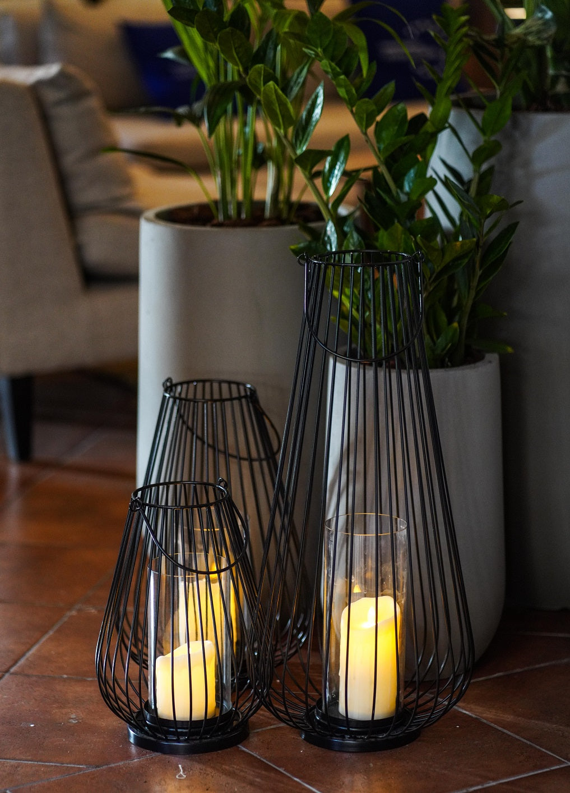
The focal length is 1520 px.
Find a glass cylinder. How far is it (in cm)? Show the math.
Location: (364, 616)
Edges: (362, 721), (366, 513)
Size in pixels = √((366 - 362)² + (721 - 513)²) = 208 px
Actual size ≈ 25.3 cm
Distance from the camera = focal length × actual size / size in pixels = 1520 × 25.3 / 208 = 184.9 cm
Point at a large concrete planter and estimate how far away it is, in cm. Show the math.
Location: (462, 471)
Edges: (431, 371), (495, 631)
Size in pixels = √((495 - 431)² + (631 - 371)²) = 268 px
Actual size ≈ 35.7 cm
Distance from the camera = focal length × actual size / size in pixels = 1520 × 35.7 / 268 = 202.5 cm
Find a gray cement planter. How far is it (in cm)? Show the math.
Location: (215, 313)
Edges: (139, 480), (244, 228)
Size in pixels = √((244 - 139)² + (480 - 228)²) = 273 px
Actual size ≈ 38.2 cm
Distance from the camera = focal length × actual size / size in pixels = 1520 × 38.2 / 273 = 212.7 cm
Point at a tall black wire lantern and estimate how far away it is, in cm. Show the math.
Location: (362, 521)
Edges: (358, 251), (366, 747)
Size in pixels = √((366 - 358)² + (747 - 251)²) = 496 px
Actual size ≈ 62.2 cm
Distance from the camera = focal length × actual size / size in pixels = 1520 × 62.2 / 496 = 190.6 cm
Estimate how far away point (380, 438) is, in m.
1.971
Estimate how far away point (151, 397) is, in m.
2.205
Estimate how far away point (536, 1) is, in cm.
212.8
